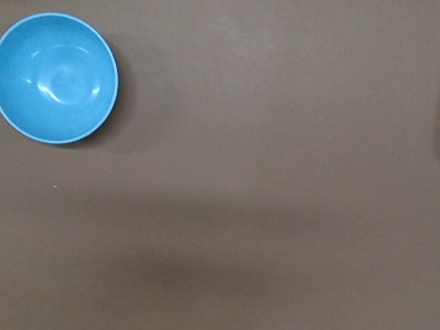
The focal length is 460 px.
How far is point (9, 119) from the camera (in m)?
0.483
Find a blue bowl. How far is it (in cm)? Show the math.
Pixel: (55, 75)
Opposite edges: (54, 13), (54, 143)
Apparent size = 143 - 13 = 130 px
Real size: about 13.5 cm
Depth = focal length * real size / apparent size = 460 * 13.5 / 130 = 47.8 cm
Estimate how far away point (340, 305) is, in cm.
56.8
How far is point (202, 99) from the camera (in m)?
0.532
